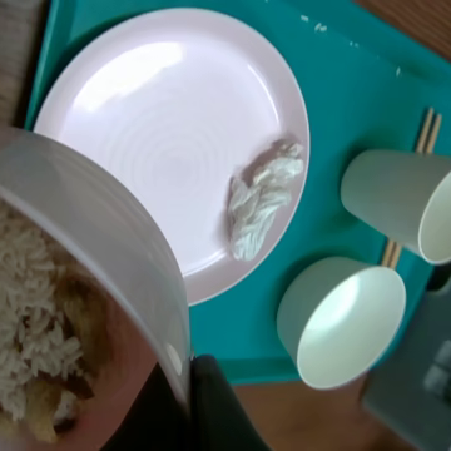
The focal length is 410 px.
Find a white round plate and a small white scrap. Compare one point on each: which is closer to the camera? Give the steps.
White round plate: at (174, 100), depth ~ 24.2 cm
Small white scrap: at (257, 199), depth ~ 27.8 cm
Comparison: 24.2 < 27.8
Answer: white round plate
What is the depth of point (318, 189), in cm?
32.9
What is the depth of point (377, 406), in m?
0.473
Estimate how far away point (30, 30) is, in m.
0.205
